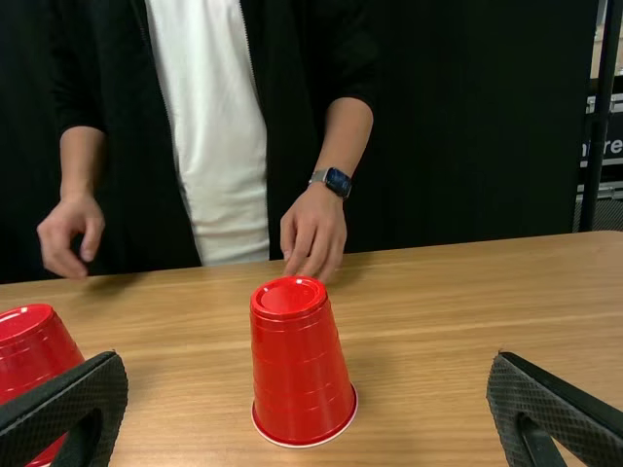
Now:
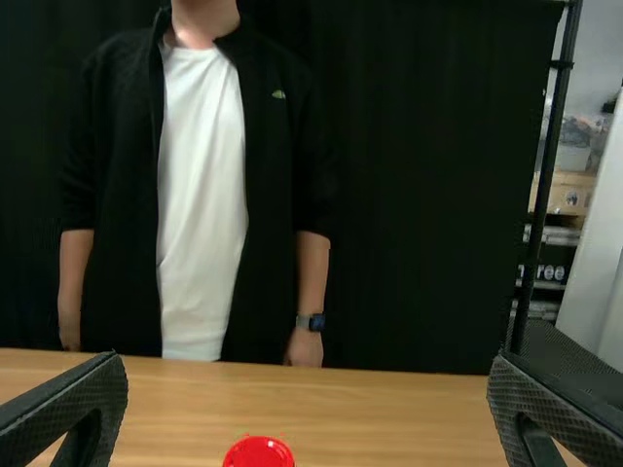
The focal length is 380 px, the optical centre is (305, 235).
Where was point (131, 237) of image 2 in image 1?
[147, 147]
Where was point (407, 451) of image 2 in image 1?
[477, 307]
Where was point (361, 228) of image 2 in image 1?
[393, 104]
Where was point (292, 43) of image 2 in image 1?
out of view
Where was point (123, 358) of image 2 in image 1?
[167, 273]
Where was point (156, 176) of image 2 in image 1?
[155, 72]
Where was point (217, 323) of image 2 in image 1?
[253, 224]
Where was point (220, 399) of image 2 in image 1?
hidden
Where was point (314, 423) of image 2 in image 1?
[370, 297]
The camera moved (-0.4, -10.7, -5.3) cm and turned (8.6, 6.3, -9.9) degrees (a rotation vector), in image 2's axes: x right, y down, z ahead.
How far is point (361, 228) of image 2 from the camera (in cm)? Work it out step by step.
Same point in image 1: (393, 104)
Lens distortion: small
With the camera's turn undone = (393, 104) rotated by (-8.6, -6.3, 9.9) degrees = (363, 179)
Disparity in y = 179 - 228 = -49 px
Pixels from centre = 179 - 235 = -56 px
Depth = (focal length * move down - pixels from centre * move ahead) / disparity = (380 * (-10.7) - (-56) * (-5.3)) / (-49) = (-4066 - 296.8) / (-49) = -4362.8 / (-49) = 89.0 cm
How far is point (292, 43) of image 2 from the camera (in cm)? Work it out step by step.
Same point in image 1: out of view, so can't triangulate
Estimated depth: about 79.8 cm
